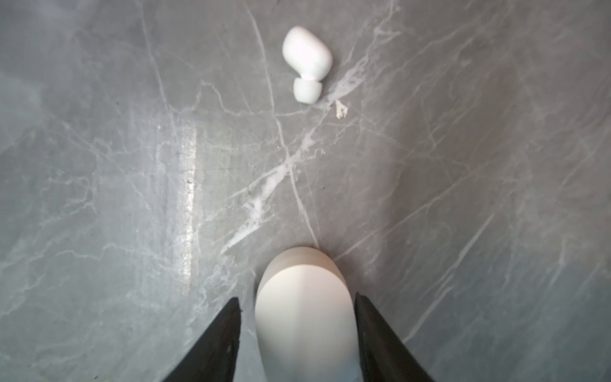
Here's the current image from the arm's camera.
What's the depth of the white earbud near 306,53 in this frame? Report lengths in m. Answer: It's roughly 0.08 m from the lens.
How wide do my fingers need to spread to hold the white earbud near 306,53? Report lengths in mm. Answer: Around 16 mm, I'd say.
